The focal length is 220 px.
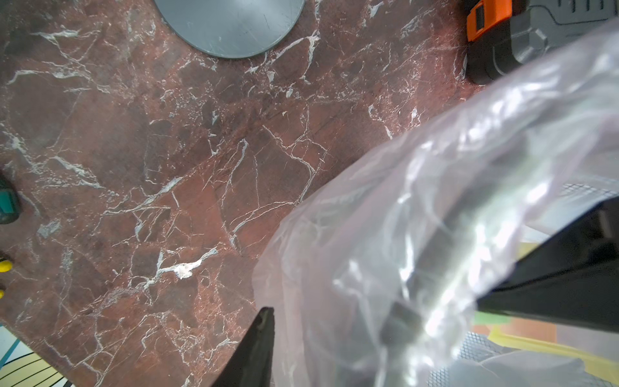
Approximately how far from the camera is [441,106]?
312mm

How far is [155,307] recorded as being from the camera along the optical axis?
1.019 feet

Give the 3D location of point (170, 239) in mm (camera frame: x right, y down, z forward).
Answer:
(-194, 62, 304)

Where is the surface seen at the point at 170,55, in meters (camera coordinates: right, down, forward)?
(-0.181, -0.168, 0.283)

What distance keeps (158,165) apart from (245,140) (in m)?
0.12

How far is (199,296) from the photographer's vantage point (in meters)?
0.31

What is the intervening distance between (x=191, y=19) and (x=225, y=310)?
367mm

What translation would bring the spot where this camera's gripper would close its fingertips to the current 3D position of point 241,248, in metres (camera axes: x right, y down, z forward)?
(-0.097, 0.025, 0.216)

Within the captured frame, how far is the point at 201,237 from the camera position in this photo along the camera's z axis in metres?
0.31

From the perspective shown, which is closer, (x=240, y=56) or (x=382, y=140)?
(x=240, y=56)

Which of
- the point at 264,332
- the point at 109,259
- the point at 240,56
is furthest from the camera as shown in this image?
the point at 109,259

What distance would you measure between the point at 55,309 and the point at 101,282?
7.2cm

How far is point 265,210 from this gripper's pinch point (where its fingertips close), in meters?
0.22

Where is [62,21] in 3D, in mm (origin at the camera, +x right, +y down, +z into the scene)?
(-310, -202, 272)

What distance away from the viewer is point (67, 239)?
295 mm

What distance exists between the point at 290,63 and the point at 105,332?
0.44 m

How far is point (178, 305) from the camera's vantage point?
1.025 ft

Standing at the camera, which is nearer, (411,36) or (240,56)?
(240,56)

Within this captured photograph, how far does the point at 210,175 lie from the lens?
0.30 meters

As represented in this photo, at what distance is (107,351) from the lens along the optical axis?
311 millimetres

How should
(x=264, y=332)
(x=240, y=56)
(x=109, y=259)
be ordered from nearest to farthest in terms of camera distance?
1. (x=264, y=332)
2. (x=240, y=56)
3. (x=109, y=259)

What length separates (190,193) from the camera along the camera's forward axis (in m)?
0.30

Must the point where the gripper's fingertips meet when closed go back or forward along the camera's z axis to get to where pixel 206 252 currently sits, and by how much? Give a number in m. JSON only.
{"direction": "forward", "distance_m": 0.213}

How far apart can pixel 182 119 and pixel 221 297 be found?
23.9 cm

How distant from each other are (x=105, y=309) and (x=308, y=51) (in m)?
0.44

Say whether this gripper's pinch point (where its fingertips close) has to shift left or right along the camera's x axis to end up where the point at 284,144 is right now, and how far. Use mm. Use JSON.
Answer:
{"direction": "left", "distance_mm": 34}
